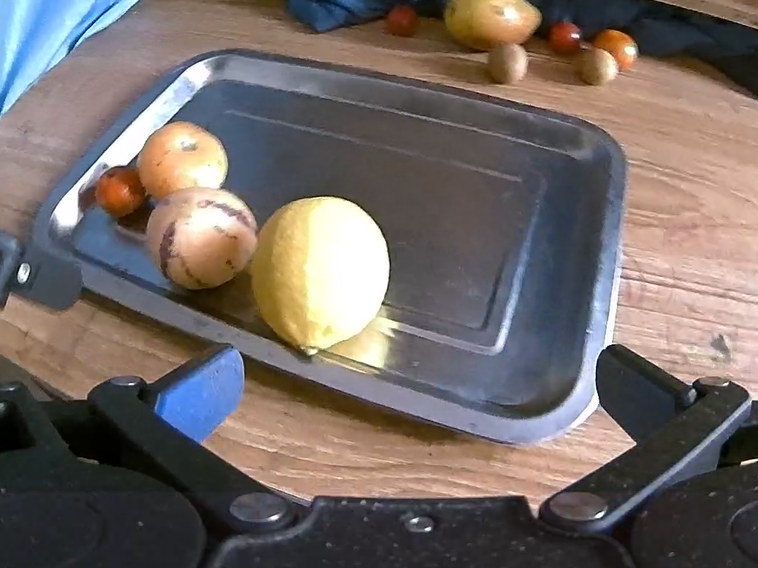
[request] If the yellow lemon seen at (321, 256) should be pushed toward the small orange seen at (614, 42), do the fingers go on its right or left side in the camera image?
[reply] Left
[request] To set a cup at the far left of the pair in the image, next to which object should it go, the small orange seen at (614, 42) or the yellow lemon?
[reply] The yellow lemon
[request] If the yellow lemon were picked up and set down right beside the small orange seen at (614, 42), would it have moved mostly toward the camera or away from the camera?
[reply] Away from the camera
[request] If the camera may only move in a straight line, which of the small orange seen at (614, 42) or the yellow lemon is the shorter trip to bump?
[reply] The yellow lemon
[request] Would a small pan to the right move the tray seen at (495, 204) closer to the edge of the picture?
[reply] No
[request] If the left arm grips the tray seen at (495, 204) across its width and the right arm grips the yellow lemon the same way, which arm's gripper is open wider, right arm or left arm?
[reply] Left arm
